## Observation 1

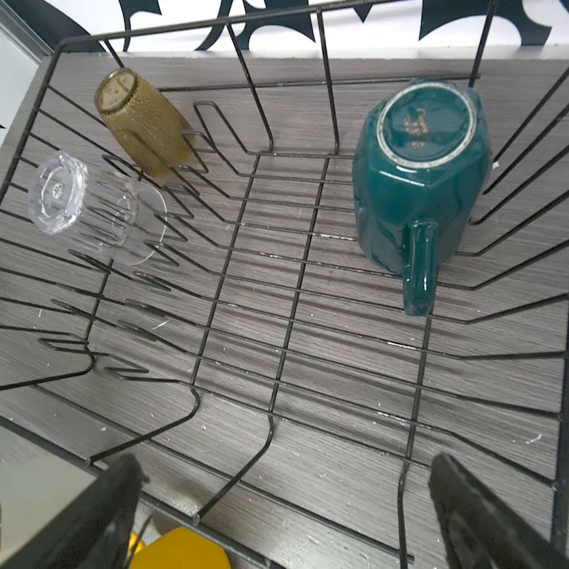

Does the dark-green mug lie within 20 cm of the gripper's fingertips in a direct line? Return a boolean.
true
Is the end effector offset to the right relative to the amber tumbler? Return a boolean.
true
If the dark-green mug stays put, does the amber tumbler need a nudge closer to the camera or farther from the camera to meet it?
closer
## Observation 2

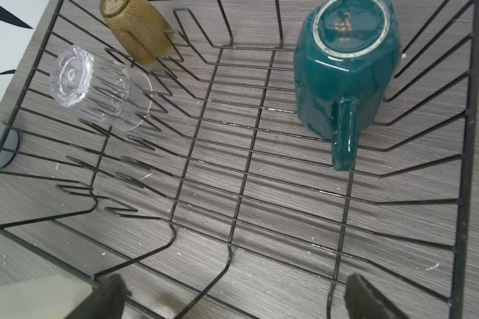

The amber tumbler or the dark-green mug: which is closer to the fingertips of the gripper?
the dark-green mug
